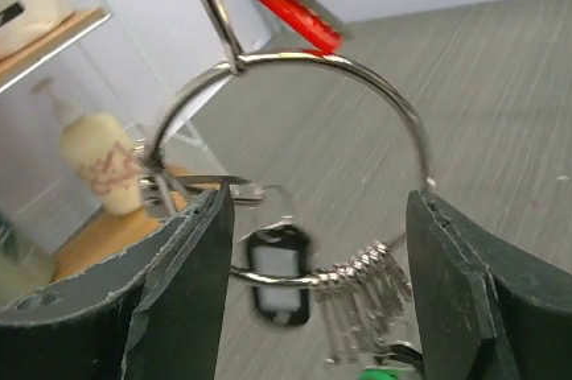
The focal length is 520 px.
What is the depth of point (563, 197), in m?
0.413
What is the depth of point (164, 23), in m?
0.842
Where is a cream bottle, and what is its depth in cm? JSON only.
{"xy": [98, 149], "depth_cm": 60.6}
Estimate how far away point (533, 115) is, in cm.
50.8
